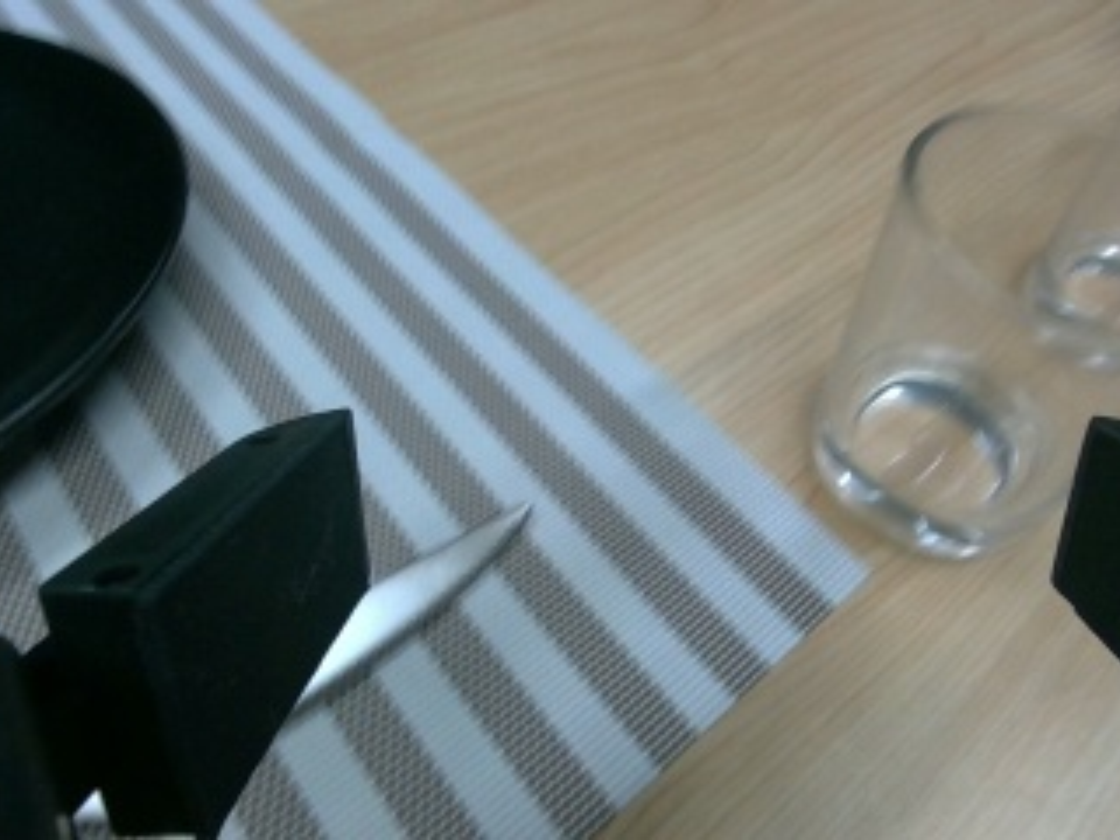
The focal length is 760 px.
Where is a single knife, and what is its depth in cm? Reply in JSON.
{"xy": [414, 593], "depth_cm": 17.0}
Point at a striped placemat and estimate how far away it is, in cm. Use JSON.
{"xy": [477, 404], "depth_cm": 20.7}
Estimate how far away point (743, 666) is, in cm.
17.1
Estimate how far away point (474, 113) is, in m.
0.290
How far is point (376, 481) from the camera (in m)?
0.190
